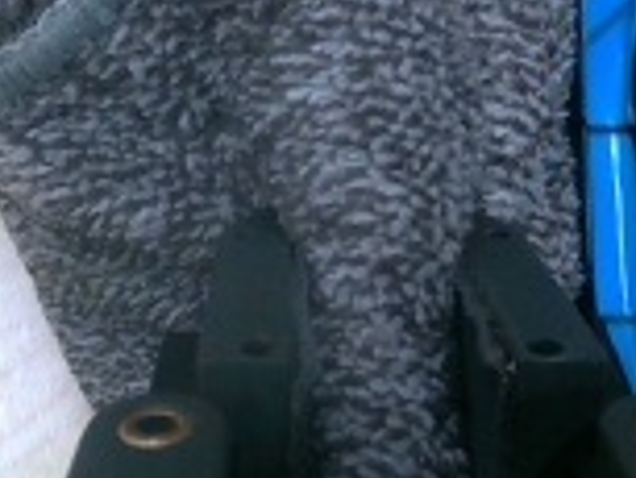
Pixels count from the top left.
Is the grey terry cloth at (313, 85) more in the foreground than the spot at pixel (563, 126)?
Yep.
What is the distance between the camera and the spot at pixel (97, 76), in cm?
8.8
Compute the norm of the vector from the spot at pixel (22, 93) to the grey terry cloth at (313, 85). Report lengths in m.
0.029
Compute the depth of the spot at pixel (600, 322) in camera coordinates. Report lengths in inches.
4.5
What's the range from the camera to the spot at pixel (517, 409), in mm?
72
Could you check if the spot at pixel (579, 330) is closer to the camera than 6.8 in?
Yep.
